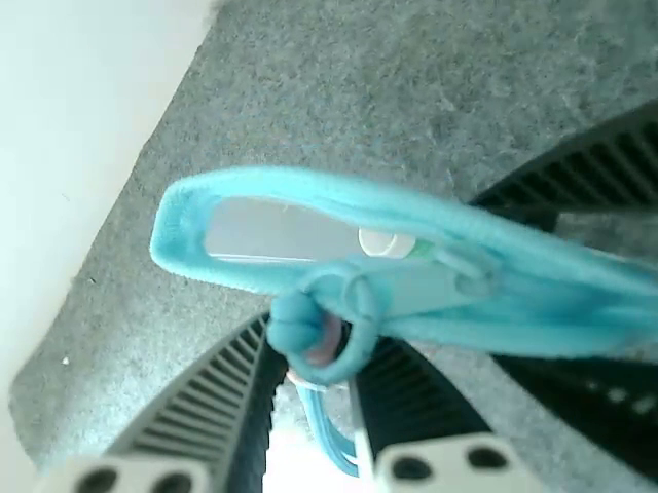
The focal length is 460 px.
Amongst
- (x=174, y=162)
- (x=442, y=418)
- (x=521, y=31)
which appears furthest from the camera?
(x=174, y=162)

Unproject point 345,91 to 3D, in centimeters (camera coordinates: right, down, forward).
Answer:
(1.2, -11.1, 32.8)

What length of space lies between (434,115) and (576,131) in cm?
8.3

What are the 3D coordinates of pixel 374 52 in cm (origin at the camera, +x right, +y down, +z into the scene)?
(3.1, -13.4, 31.6)

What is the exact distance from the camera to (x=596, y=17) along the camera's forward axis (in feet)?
0.841

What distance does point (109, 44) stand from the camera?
0.383m

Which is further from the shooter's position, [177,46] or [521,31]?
[177,46]

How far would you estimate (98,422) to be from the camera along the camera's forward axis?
49.0cm

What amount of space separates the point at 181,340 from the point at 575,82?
37.2cm

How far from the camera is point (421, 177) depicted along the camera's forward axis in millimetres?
305

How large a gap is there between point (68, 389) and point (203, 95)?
35.3cm

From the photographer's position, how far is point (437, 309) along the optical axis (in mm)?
107

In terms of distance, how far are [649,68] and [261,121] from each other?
0.252m

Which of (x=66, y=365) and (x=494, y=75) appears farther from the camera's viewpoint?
(x=66, y=365)

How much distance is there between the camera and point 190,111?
395mm

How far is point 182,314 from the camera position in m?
0.434

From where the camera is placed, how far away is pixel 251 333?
0.387 feet

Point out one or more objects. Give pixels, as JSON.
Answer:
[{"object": "knotted turquoise pull cord", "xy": [300, 327]}]
